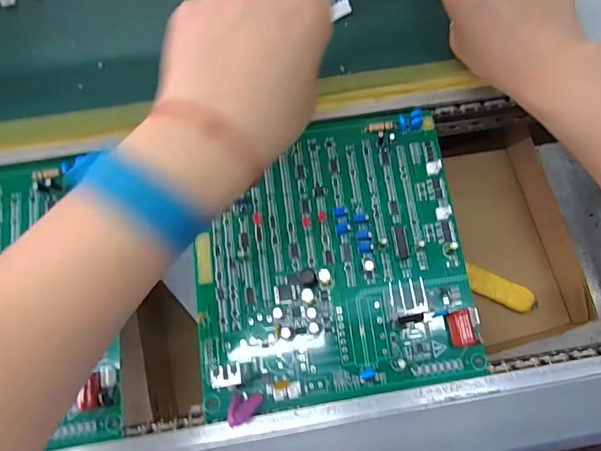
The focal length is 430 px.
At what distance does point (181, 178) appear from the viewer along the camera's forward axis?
0.559 feet

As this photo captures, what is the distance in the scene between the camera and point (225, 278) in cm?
28.7

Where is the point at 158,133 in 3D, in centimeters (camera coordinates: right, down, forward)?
(-5.5, -3.5, 17.6)

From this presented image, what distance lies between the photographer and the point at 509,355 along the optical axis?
0.352 metres

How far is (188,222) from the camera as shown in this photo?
17.9 centimetres

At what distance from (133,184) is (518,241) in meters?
0.343

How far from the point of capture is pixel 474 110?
31.4 cm

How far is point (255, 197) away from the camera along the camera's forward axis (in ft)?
0.992

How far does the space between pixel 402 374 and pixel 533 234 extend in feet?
0.689

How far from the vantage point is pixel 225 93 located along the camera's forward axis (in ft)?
0.602

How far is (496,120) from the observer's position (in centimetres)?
33.7

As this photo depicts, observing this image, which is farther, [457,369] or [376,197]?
[376,197]

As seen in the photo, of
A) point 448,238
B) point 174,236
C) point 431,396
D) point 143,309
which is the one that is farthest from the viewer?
point 143,309

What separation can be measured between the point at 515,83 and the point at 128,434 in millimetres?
318

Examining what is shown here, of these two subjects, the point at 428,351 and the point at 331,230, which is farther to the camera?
the point at 331,230

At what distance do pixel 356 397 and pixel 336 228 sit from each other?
10.9 cm

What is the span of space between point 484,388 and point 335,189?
0.527 feet

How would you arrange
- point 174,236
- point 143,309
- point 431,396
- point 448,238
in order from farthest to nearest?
1. point 143,309
2. point 448,238
3. point 431,396
4. point 174,236

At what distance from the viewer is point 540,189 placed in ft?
1.220

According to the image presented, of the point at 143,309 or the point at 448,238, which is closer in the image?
the point at 448,238

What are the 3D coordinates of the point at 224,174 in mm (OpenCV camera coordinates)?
(-30, -21, 181)

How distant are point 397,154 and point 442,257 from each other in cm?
8.0

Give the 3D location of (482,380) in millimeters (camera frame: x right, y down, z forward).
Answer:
(111, 95, 248)
